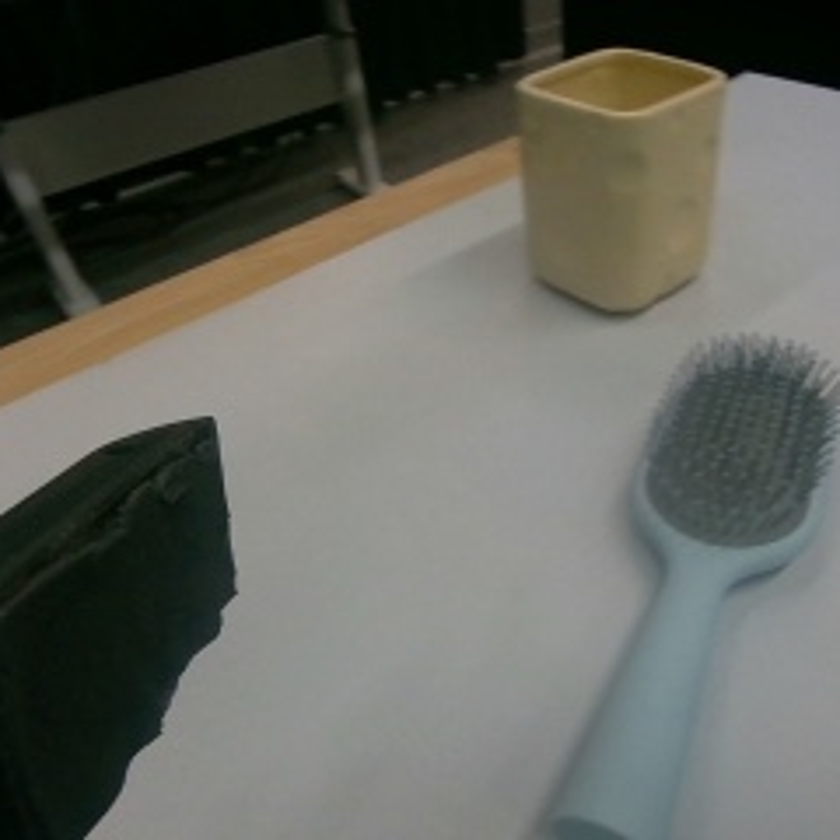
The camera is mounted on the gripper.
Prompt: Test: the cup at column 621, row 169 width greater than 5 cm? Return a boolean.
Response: True

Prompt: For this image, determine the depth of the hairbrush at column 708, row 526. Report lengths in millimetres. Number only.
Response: 272

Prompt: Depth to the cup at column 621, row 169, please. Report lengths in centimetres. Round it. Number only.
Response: 35

